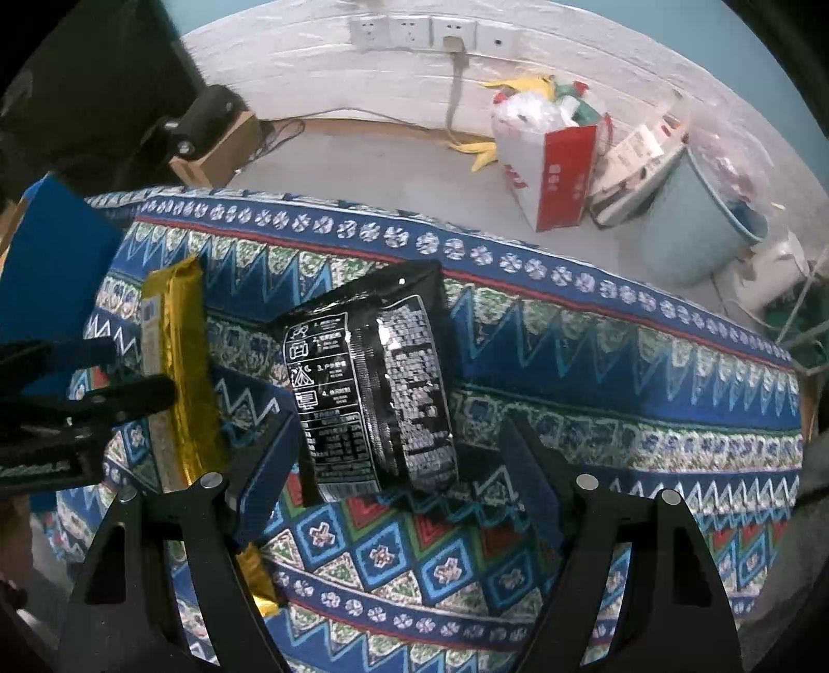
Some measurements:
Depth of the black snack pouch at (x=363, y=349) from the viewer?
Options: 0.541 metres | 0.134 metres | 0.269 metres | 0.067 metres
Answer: 0.134 metres
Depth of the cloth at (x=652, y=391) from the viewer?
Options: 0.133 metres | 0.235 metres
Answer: 0.133 metres
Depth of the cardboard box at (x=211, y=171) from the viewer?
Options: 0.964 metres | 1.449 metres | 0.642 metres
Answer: 0.642 metres
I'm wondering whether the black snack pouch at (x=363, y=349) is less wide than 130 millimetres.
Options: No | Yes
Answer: Yes
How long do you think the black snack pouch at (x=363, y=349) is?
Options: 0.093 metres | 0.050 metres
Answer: 0.093 metres
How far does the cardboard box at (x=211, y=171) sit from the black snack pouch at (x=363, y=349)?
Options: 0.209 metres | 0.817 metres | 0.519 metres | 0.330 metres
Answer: 0.817 metres
